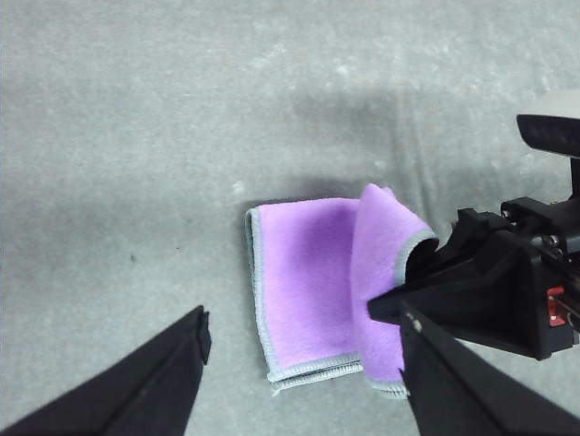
Along the camera's viewing axis, pixel x=229, y=243 is 29.8cm out.
Along the camera's viewing axis, pixel x=146, y=159 is 29.4cm out.
Along the camera's viewing axis, pixel x=518, y=49 is 45.2cm out.
Along the camera's viewing axis, pixel x=353, y=254 is 25.6cm out.
Along the camera's viewing axis, pixel x=300, y=319 is 29.2cm out.
Along the camera's viewing axis, pixel x=470, y=371 is 8.8cm out.
The depth of pixel x=97, y=416 is 7.3cm.
